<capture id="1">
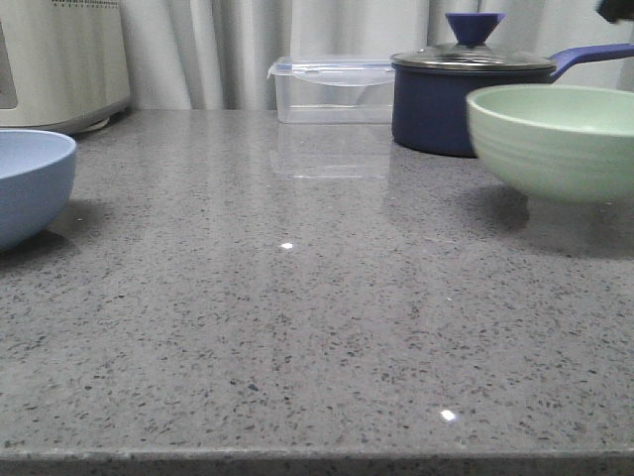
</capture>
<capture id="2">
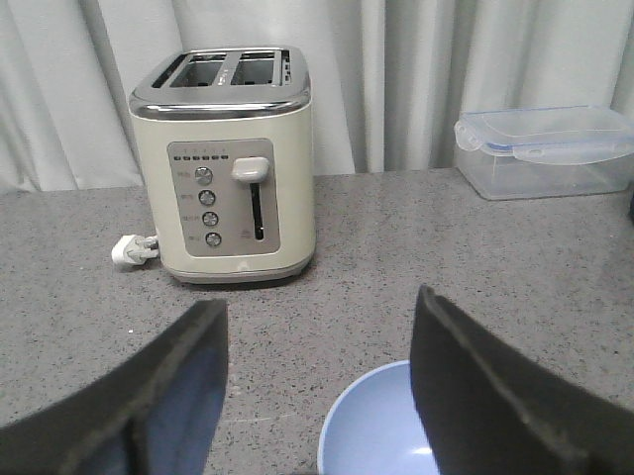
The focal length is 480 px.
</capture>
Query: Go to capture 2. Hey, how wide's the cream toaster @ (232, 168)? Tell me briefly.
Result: It's about 5.5 inches across.
